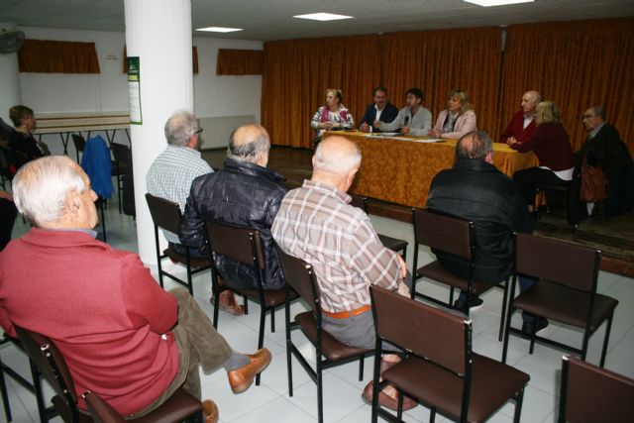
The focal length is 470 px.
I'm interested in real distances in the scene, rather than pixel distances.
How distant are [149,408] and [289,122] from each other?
10.3 m

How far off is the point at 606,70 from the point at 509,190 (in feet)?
18.8

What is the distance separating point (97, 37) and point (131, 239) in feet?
20.1

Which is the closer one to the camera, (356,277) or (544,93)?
(356,277)

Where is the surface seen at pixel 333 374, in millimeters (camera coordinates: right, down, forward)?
(89, 891, 2564)

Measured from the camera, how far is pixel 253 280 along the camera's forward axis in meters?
2.60

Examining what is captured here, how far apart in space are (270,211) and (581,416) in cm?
167

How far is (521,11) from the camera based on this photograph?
20.2 feet

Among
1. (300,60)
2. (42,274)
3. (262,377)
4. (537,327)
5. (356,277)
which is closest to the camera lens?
(42,274)

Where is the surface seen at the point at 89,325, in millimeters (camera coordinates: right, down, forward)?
(-642, 321, 1328)

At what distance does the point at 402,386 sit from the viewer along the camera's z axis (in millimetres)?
1731

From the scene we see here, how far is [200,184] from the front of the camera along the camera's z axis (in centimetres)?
269

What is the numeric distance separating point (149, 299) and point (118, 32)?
9.47m

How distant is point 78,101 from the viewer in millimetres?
9141

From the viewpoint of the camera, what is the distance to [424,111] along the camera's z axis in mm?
6137

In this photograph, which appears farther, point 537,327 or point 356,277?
point 537,327

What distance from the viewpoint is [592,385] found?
4.02 feet

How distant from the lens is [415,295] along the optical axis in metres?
3.09

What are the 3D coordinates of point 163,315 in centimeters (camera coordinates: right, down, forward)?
(-48, 33, 148)

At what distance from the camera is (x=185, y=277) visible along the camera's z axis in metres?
3.82

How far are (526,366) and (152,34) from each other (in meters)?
3.40

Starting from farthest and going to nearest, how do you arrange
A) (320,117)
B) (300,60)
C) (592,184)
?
(300,60), (320,117), (592,184)

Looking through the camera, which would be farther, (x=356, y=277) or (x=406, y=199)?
(x=406, y=199)
